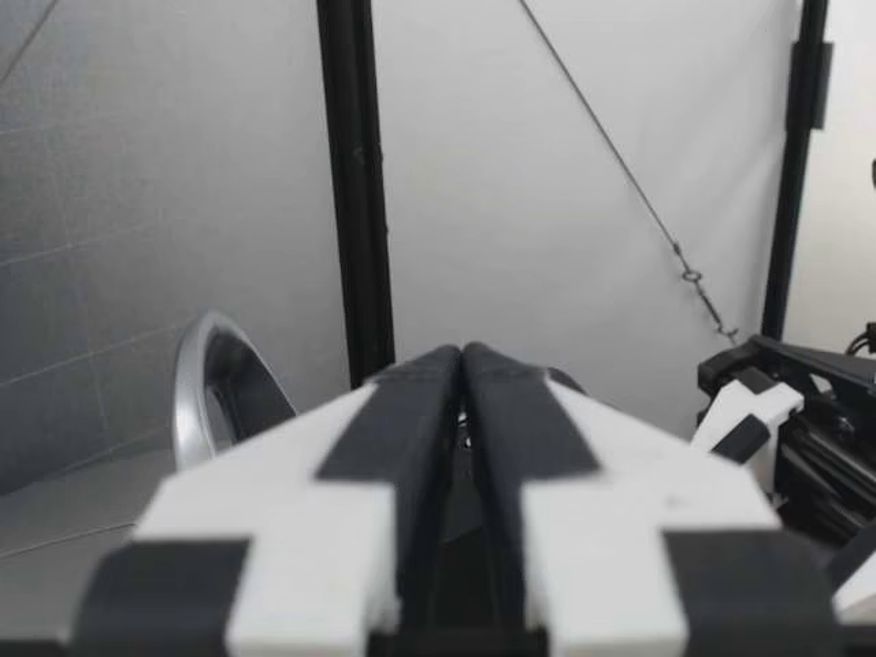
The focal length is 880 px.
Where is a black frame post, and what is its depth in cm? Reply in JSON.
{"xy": [338, 54], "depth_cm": 41.5}
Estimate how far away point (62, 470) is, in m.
0.379
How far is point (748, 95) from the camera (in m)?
0.710
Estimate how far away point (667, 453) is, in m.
0.074
